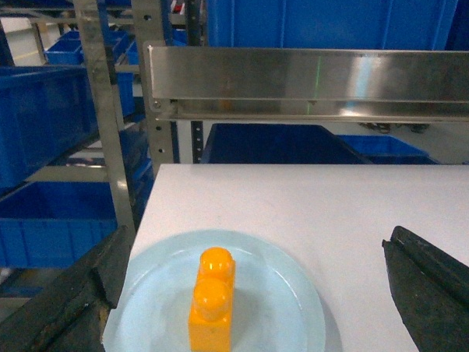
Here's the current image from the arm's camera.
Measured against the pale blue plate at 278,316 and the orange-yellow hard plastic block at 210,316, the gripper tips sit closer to the orange-yellow hard plastic block.
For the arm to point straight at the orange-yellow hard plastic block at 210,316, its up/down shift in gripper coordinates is 0.129 m down.
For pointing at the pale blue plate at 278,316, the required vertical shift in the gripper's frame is down.
